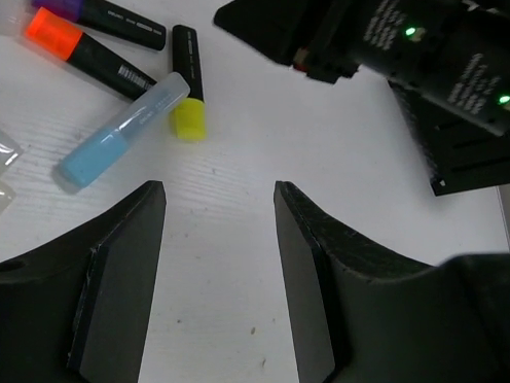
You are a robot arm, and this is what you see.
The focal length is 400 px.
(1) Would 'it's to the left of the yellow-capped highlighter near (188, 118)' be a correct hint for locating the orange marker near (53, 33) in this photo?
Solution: yes
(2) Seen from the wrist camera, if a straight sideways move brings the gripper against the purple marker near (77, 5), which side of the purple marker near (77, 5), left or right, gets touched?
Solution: right
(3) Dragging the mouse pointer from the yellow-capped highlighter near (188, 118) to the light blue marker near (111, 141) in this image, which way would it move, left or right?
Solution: left
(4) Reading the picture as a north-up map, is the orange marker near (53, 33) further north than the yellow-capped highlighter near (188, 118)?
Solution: yes
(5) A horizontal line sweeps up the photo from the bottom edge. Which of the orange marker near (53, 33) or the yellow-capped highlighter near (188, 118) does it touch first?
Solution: the yellow-capped highlighter
